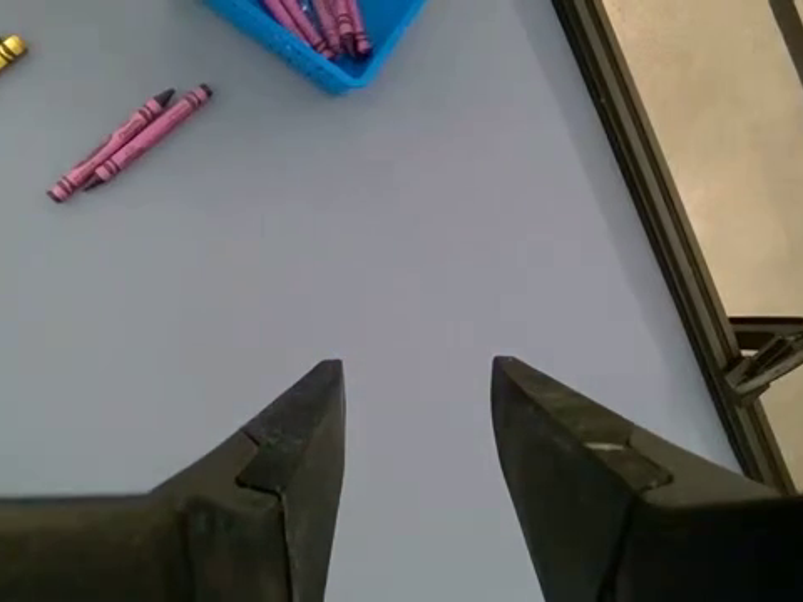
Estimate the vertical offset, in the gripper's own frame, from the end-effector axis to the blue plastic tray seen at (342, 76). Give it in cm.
Up 6.5 cm.

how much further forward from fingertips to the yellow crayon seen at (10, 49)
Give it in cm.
Roughly 23.2 cm.

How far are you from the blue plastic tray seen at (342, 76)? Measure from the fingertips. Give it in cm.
Roughly 21.7 cm.

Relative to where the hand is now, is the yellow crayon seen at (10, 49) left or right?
Left.

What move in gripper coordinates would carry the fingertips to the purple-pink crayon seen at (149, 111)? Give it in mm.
Left 134 mm, up 47 mm, forward 233 mm.

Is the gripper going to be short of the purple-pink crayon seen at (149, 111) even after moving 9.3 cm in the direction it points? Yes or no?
Yes.

